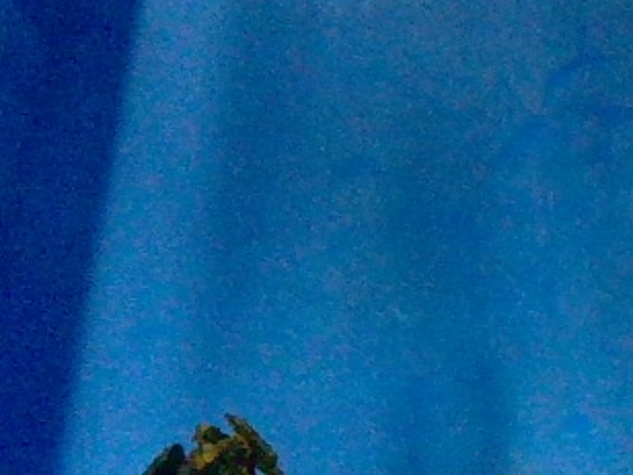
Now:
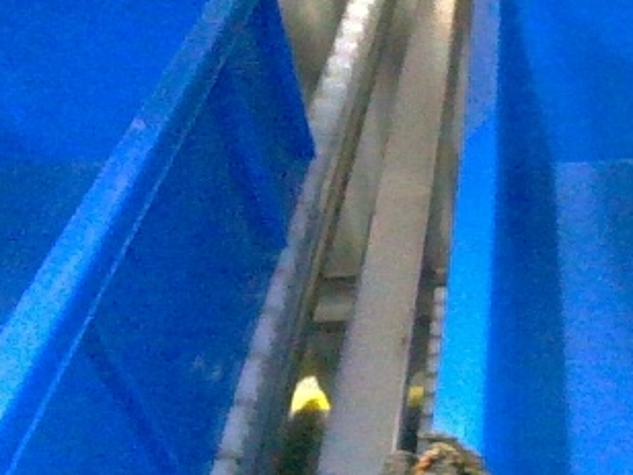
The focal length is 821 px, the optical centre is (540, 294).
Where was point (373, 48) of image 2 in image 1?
out of view
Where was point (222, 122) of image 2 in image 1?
out of view
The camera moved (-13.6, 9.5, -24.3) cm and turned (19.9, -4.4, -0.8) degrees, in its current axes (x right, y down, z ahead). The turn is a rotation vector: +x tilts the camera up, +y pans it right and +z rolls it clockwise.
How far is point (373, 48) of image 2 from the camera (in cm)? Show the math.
Match in image 1: out of view, so can't triangulate
Estimated depth ≈ 75.7 cm
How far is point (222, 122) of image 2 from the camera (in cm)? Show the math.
Match in image 1: out of view, so can't triangulate
Estimated depth ≈ 43.5 cm
